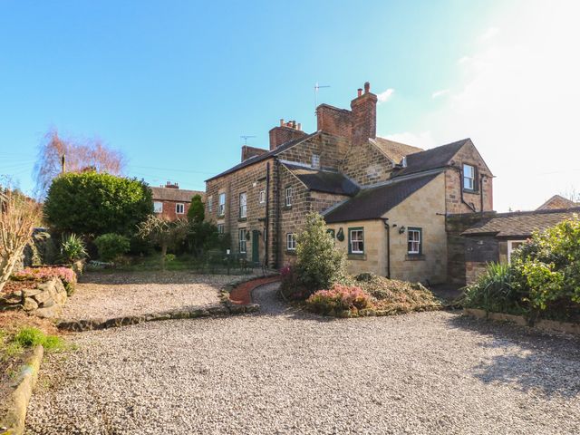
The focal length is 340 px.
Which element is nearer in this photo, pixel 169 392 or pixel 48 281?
pixel 169 392

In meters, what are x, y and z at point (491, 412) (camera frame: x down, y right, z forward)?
(2.25, 2.32, 3.88)

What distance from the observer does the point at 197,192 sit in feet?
158

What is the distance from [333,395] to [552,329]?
20.2ft

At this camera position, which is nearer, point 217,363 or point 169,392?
point 169,392

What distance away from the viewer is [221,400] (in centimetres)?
402

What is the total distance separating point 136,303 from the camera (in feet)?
31.9

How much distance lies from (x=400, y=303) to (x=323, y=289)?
2.28 m

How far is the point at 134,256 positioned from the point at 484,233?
18438 millimetres

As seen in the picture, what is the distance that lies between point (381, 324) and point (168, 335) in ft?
15.9

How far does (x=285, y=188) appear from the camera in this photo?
2039 cm

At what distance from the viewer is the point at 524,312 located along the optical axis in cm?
799

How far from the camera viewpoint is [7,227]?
701 centimetres

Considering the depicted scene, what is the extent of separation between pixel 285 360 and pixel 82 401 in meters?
2.80

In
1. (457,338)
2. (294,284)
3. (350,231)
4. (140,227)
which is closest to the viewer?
(457,338)

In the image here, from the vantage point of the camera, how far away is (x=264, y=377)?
15.5 feet

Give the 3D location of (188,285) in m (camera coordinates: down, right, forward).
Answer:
(2.63, -3.91, 12.93)

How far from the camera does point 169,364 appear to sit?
5117mm

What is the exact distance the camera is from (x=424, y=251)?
52.6 feet

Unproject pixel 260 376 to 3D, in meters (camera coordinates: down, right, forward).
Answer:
(2.25, -0.42, 4.77)

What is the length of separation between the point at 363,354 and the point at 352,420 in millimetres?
2295

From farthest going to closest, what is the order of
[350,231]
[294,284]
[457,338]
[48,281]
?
[350,231] > [294,284] > [48,281] > [457,338]

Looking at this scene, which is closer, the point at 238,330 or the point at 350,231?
the point at 238,330
